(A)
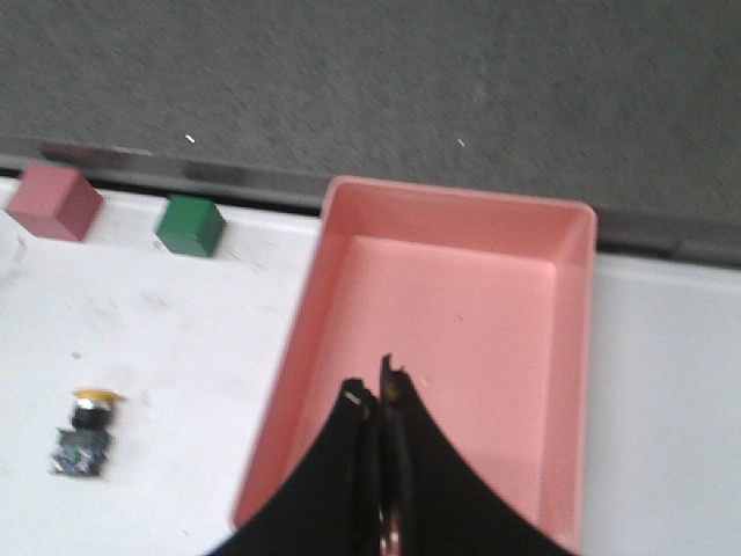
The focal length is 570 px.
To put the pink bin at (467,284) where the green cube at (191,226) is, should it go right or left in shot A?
left
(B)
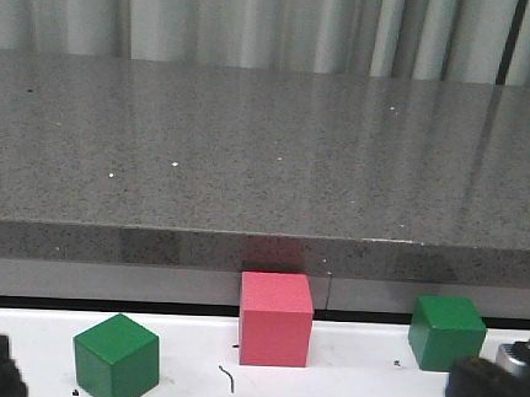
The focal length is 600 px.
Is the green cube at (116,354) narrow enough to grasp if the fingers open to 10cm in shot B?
yep
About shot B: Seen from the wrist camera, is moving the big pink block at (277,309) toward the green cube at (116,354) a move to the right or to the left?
left
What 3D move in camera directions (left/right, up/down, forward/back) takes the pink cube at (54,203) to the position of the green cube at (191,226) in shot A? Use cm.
right by 14.4cm; down by 2.5cm; back by 1.2cm
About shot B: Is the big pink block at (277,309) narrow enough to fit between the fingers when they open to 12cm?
yep
